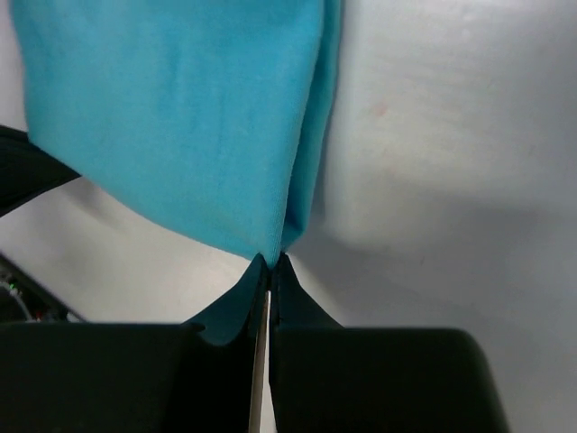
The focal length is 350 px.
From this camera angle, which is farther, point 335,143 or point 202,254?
point 202,254

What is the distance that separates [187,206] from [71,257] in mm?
258

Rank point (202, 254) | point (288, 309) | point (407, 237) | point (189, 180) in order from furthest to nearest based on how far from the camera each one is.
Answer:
point (202, 254)
point (189, 180)
point (407, 237)
point (288, 309)

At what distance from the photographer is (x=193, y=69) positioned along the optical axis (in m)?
0.146

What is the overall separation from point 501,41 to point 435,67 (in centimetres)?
1.7

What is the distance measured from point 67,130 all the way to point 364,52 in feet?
0.571

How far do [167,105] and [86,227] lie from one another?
196 millimetres

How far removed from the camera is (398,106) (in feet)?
0.380

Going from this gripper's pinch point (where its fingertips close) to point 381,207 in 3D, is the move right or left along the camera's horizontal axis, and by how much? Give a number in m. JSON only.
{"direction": "right", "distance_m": 0.042}

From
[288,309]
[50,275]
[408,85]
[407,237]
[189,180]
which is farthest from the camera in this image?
[50,275]

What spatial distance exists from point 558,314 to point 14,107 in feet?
1.219

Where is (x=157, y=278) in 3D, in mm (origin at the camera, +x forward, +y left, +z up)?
(267, 100, -43)

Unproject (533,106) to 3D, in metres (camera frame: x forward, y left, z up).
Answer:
(0.096, -0.067, 0.032)

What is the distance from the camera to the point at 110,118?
0.182 meters

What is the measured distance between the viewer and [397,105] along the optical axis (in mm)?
116

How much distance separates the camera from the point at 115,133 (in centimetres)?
18.2

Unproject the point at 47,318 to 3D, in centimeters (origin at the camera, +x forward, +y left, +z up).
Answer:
(47.4, 32.8, -13.2)

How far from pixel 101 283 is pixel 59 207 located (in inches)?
3.17

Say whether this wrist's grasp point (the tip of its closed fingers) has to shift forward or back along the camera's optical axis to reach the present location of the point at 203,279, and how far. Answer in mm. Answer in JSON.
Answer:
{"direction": "forward", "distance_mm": 81}

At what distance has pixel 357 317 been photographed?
16.7 centimetres

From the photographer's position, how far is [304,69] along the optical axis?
11.8cm

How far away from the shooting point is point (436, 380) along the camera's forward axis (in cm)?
3.1

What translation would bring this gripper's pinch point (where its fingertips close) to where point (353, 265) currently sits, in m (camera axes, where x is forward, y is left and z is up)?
(0.005, -0.035, -0.003)

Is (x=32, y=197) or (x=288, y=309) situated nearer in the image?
(x=288, y=309)

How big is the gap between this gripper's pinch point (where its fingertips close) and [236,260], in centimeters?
5.7

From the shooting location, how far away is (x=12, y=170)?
0.205 meters

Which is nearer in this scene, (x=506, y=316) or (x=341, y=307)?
(x=506, y=316)
